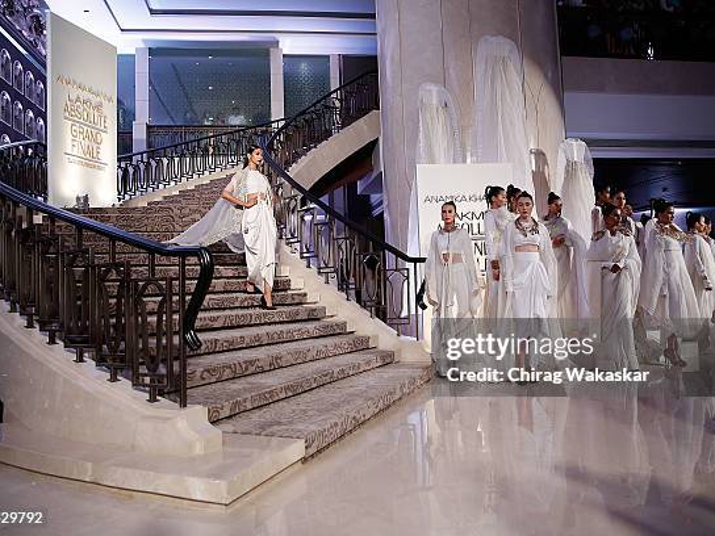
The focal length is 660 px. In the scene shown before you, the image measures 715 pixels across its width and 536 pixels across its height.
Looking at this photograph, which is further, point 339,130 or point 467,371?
point 339,130

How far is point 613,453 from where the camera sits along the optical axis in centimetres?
323

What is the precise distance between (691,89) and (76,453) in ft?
39.1

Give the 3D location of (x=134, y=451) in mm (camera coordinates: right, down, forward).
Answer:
(-1032, 849, 3047)

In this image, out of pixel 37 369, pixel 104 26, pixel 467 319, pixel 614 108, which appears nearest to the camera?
pixel 37 369

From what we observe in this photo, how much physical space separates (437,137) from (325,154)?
366 centimetres

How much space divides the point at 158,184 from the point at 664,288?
8112 millimetres

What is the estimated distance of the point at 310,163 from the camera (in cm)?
1105

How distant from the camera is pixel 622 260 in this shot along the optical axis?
5.92m

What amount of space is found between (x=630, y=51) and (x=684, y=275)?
649 cm

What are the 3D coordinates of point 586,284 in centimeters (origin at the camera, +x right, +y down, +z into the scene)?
(226, 16, 648)

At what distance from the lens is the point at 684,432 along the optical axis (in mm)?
3641

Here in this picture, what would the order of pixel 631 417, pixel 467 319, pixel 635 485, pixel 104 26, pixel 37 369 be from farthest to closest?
1. pixel 104 26
2. pixel 467 319
3. pixel 631 417
4. pixel 37 369
5. pixel 635 485

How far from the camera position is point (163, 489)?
2668 millimetres

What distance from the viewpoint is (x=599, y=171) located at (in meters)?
13.7

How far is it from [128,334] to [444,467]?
5.46ft

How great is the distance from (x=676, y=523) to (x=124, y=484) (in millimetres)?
2138

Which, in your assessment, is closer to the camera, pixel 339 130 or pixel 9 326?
pixel 9 326

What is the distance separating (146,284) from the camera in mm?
3123

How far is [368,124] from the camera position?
468 inches

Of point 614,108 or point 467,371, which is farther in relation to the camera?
point 614,108

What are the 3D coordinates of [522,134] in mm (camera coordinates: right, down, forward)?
(1941, -1570, 7730)

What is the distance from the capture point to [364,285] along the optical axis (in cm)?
674
